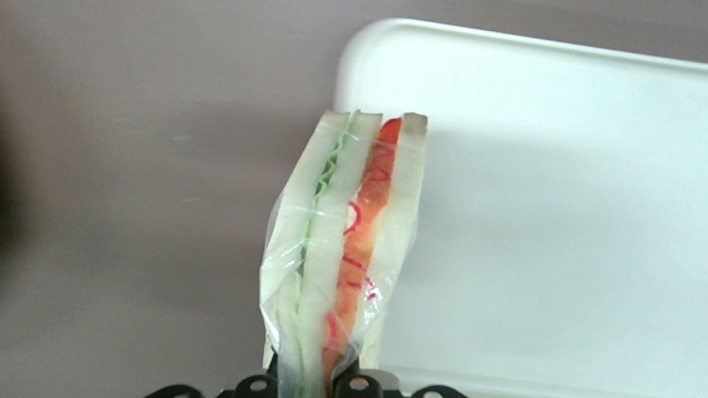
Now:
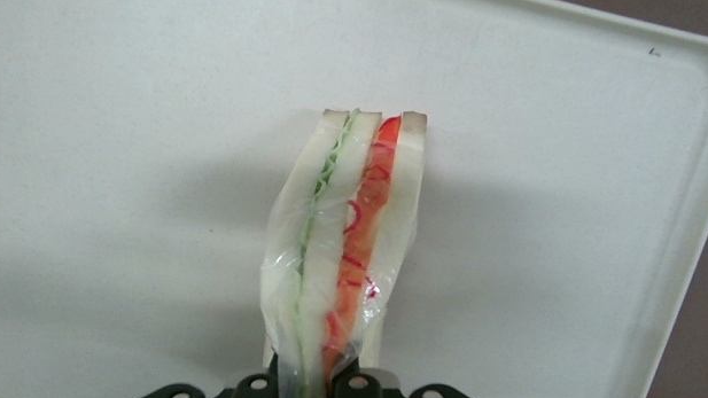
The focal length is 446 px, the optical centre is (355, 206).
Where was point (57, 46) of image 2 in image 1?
hidden
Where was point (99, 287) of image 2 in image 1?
[416, 284]
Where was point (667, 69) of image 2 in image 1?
out of view
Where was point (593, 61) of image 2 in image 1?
out of view
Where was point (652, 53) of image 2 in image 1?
out of view
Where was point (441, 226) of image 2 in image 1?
[666, 238]
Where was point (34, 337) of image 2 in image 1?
hidden
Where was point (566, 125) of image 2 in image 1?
out of view
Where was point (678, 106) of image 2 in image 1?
out of view
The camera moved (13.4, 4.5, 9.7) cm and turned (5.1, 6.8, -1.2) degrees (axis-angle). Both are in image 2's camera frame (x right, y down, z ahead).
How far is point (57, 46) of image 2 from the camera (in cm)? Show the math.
Match in image 1: hidden, so can't triangulate
Depth ≈ 19.7 cm
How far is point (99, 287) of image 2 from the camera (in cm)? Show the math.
Match in image 1: (416, 284)
Lens distortion: small
Without the rotation = (416, 284) rotated by (-5.1, -6.8, 1.2) degrees = (361, 326)
Disparity in x = 361 - 99 = 262 px
Pixels from centre = 361 - 355 = 6 px
Depth = (focal length * move right - pixels from centre * move ahead) / disparity = (446 * 13.4 - 6 * 9.7) / 262 = (5976.4 - 58.2) / 262 = 5918.2 / 262 = 22.6 cm
